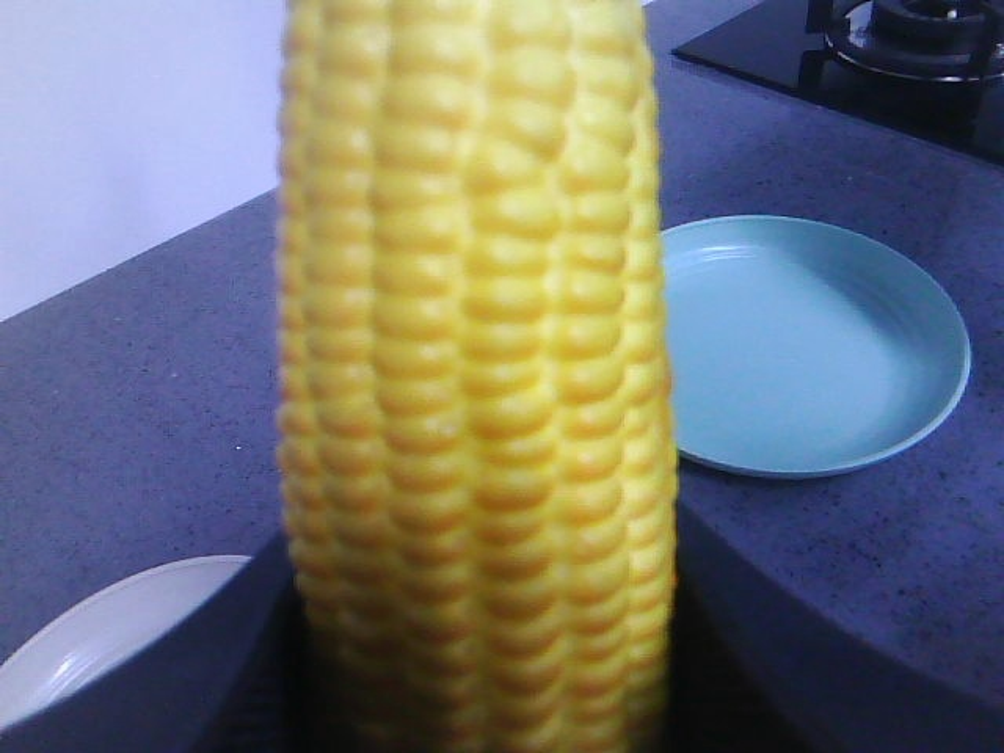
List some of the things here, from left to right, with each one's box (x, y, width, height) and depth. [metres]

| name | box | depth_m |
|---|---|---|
| white plate | [0, 555, 248, 173] | 0.360 |
| light blue plate | [662, 215, 309, 263] | 0.436 |
| black gas stove | [675, 0, 329, 165] | 0.623 |

